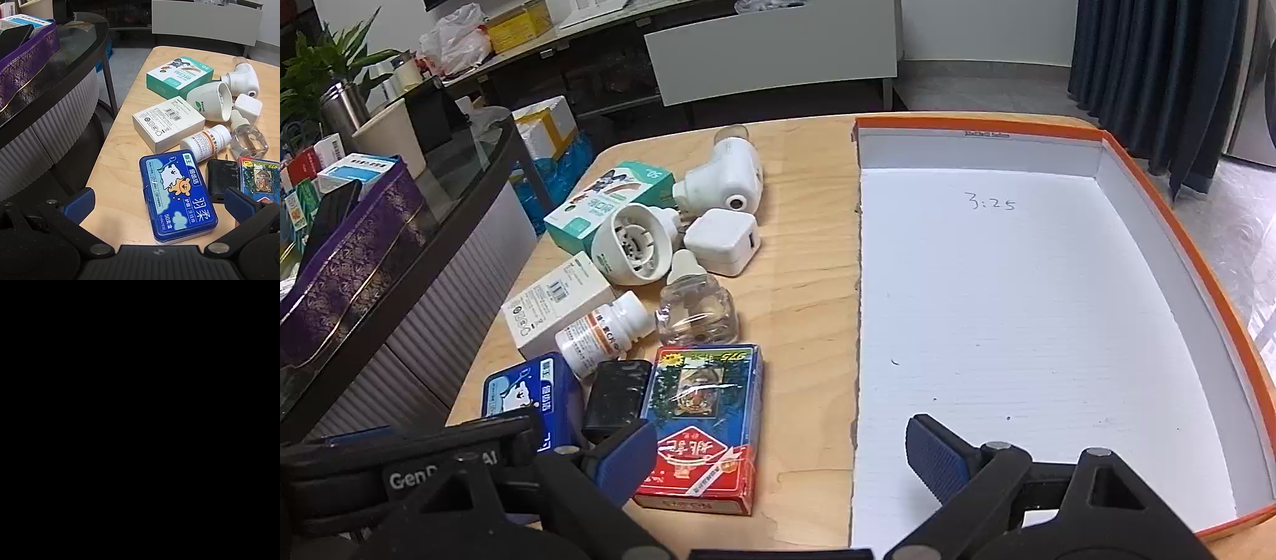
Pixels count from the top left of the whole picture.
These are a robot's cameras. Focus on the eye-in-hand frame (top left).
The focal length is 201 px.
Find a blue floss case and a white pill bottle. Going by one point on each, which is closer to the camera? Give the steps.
Blue floss case: at (177, 199), depth ≈ 17.4 cm
White pill bottle: at (206, 143), depth ≈ 22.2 cm
Comparison: 17.4 < 22.2
Answer: blue floss case
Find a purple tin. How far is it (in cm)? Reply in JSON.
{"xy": [2, 86], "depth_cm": 20.3}
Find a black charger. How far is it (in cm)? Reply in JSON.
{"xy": [223, 180], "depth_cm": 20.3}
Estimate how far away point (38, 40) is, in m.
0.25
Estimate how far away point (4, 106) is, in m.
0.21
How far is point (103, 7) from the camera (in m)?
1.01
